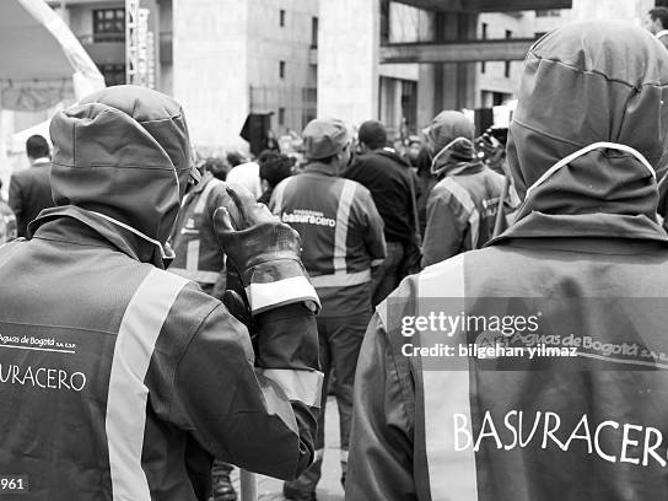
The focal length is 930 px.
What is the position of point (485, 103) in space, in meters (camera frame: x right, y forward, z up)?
(7.78, 47.66, 7.53)

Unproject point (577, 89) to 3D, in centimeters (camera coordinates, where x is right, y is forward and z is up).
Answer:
(47, 178, 31)

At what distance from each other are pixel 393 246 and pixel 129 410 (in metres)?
6.05

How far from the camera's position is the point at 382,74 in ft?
137

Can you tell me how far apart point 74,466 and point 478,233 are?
177 inches

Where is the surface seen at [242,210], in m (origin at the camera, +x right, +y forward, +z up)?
(-0.24, 2.39, 0.10)

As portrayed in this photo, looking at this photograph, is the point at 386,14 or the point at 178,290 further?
the point at 386,14

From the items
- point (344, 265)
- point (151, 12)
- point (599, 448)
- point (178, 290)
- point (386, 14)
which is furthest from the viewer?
point (386, 14)

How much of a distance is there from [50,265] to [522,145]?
3.72 feet

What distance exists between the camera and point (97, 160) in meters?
2.23

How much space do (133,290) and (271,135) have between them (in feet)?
49.0

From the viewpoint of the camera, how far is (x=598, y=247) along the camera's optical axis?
1.76 metres

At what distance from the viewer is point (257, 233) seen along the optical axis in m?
2.36

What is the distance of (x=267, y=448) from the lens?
220 centimetres

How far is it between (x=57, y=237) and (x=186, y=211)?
346cm

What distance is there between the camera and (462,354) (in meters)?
1.76

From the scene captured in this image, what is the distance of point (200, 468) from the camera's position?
2.27 m

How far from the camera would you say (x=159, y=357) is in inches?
81.7

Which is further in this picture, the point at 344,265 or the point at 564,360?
the point at 344,265

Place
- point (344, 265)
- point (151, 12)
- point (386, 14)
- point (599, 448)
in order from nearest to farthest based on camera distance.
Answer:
point (599, 448)
point (344, 265)
point (151, 12)
point (386, 14)

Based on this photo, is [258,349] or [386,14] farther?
[386,14]

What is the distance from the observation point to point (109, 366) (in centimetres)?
208

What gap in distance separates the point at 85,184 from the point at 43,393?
20.2 inches
